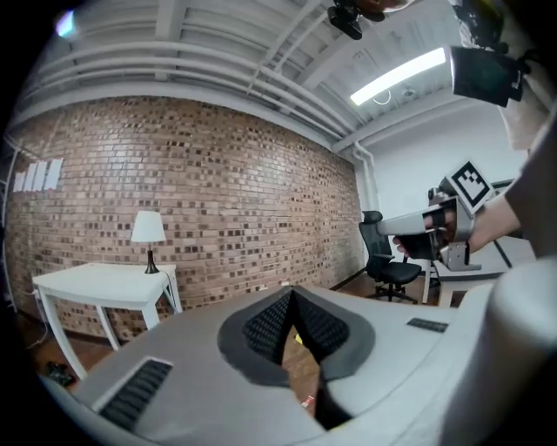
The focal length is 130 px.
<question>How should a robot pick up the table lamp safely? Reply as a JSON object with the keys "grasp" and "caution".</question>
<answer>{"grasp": "hold it by the dark base and lift slowly while keeping it upright", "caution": "avoid squeezing the shade and make sure the cord is unplugged first"}</answer>
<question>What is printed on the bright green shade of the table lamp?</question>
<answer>The lampshade is white, not green.</answer>
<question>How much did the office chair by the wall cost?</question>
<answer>Can't tell from the photo.</answer>
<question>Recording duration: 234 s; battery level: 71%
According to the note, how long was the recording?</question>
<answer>The recording lasted 234 s.</answer>
<question>Is the brick wall at column 291, row 259 in excess of 2m from the lens? Write 1 for yes and 0 for no.</question>
<answer>0</answer>
<question>What's the camera depth reading for the spot at column 242, row 235? Reply in plain English.</question>
<answer>The depth of the spot at column 242, row 235 is 1.14m.</answer>
